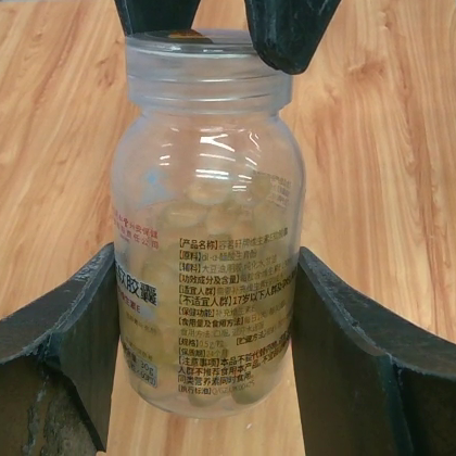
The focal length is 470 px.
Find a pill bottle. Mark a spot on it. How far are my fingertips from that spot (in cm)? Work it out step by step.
Where the fingertips would meet: pixel (209, 254), depth ≈ 14.9 cm
Pill bottle: pixel (206, 163), depth ≈ 9.9 cm
Ahead = object depth - fingertip depth = 9.9 - 14.9 = -5.0 cm
Right of the fingertips ≈ 0.0 cm
Down from the fingertips ≈ -2.5 cm
Total distance = √(ahead² + right² + down²) = √((-5.0)² + 0.0² + (-2.5)²) = 5.6 cm
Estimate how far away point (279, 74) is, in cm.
9.7
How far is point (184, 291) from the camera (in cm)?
10.7
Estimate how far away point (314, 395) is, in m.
0.109
